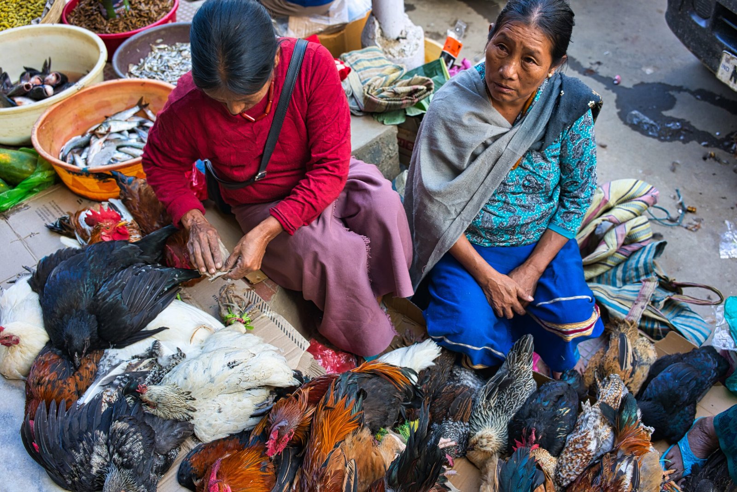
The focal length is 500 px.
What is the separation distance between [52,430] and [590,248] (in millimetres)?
3323

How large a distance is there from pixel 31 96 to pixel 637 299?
173 inches

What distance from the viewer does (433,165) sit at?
258 cm

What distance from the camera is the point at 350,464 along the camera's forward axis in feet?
6.64

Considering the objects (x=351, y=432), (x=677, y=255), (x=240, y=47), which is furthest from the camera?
(x=677, y=255)

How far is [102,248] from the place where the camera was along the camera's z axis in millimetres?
2523

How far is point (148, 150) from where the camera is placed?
2.36m

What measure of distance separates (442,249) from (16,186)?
282cm

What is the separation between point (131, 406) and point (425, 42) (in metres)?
3.88

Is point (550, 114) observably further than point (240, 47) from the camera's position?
Yes

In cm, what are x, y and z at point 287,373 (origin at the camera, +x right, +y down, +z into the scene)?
(-37, 58, 224)

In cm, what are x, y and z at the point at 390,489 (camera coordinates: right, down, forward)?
(8, 94, 192)

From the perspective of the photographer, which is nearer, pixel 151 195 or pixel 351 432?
pixel 351 432

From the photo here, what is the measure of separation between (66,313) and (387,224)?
157 cm

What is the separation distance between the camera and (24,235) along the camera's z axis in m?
3.02

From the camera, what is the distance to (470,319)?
8.57 ft

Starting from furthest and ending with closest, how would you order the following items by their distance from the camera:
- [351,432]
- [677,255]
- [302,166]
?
[677,255] → [302,166] → [351,432]

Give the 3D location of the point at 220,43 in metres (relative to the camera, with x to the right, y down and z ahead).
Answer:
(-0.52, -0.72, 1.75)

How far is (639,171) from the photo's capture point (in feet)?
14.2

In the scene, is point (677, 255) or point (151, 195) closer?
point (151, 195)

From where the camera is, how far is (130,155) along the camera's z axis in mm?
3344

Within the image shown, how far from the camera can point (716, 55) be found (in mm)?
4031

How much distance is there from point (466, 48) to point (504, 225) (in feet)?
12.2
